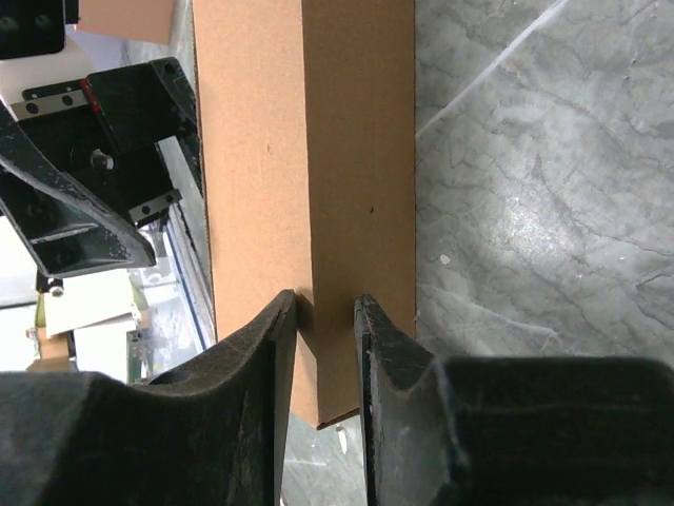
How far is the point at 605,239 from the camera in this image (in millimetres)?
109

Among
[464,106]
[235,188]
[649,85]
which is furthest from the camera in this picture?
[235,188]

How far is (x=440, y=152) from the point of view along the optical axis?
0.152 meters

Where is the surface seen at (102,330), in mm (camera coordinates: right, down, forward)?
(-1175, 390, 1992)

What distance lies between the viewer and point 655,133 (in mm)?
97

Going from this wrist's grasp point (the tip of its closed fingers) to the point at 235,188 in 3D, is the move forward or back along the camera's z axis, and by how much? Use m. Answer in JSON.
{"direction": "forward", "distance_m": 0.027}

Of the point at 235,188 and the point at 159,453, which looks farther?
the point at 235,188

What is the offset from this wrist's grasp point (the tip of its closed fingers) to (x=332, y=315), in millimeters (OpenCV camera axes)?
(-1, 6, -6)

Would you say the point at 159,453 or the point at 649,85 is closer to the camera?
the point at 159,453

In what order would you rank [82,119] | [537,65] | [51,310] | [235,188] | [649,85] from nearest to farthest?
[649,85], [537,65], [235,188], [82,119], [51,310]

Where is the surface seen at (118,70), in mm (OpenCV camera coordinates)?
(-144, -114, 261)

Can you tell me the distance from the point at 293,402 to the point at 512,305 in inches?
3.36

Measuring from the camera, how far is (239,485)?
0.071m

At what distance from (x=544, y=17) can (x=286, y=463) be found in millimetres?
302

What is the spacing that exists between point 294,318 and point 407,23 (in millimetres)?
116

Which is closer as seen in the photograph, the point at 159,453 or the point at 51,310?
the point at 159,453

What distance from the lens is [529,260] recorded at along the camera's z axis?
0.419 ft

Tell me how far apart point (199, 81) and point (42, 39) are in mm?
122

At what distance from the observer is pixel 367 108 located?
14.5 cm

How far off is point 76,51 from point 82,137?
5.5cm

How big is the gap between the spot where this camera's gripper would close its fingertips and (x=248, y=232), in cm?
4.9

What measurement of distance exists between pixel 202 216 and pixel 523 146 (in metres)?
0.349

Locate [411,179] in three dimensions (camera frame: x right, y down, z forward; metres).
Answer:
(0.026, -0.027, 0.162)

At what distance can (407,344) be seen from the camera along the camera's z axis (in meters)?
0.094

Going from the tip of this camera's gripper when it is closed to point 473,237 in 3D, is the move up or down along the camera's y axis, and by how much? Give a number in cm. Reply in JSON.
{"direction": "up", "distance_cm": 2.1}

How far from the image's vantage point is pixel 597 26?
105 millimetres

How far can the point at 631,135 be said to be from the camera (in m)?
0.102
